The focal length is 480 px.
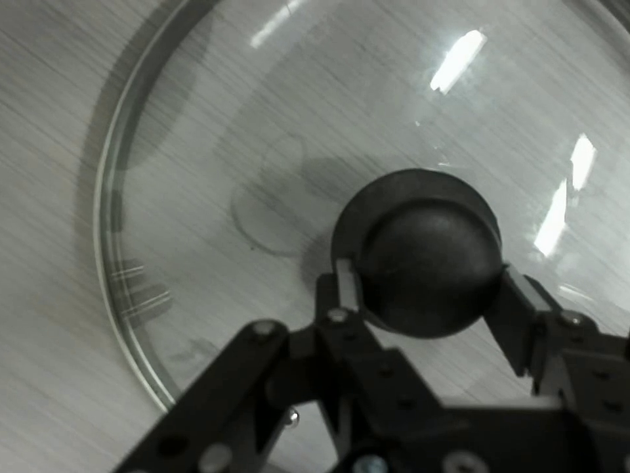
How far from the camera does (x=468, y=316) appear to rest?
0.152 meters

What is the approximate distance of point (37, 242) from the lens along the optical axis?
8.41 inches

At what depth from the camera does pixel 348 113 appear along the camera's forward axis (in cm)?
19.9

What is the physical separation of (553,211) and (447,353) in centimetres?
7.8

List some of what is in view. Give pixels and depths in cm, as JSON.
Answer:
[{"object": "black knob", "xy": [430, 256], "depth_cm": 14.8}]

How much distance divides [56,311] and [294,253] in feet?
0.360

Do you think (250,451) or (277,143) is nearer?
(250,451)

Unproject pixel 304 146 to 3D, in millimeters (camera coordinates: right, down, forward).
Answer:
(-4, -38, 202)

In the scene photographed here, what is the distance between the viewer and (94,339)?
22.2 centimetres

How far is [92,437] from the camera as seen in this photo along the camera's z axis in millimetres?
231

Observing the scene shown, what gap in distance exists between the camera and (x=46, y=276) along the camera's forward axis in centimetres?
21.7

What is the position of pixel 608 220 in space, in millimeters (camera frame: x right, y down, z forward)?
(128, -7, 205)

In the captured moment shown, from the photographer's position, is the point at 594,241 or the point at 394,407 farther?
the point at 594,241

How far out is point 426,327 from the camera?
0.153m

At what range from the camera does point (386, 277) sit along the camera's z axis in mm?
150

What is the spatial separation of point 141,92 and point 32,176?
59mm

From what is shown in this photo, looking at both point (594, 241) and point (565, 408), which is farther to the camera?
point (594, 241)

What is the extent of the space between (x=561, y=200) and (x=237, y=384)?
16.7 cm
